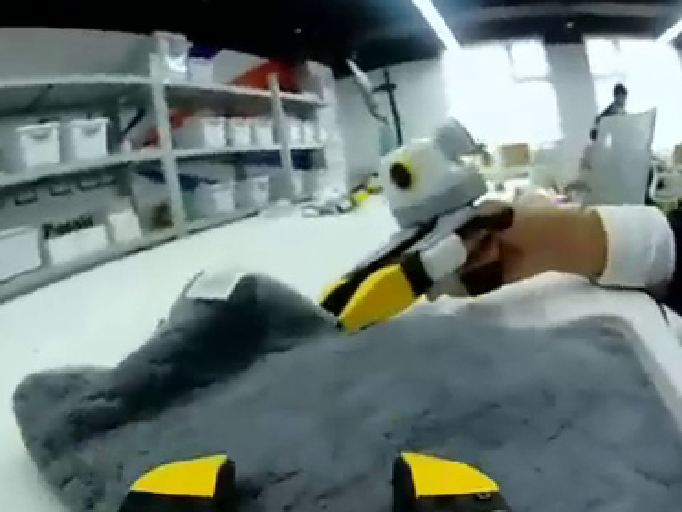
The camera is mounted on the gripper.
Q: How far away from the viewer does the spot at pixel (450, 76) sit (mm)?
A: Close to 5137 mm.
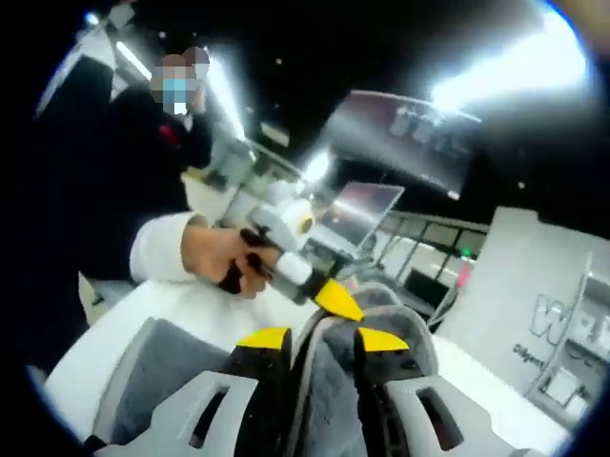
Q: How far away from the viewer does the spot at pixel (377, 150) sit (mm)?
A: Close to 637 mm.
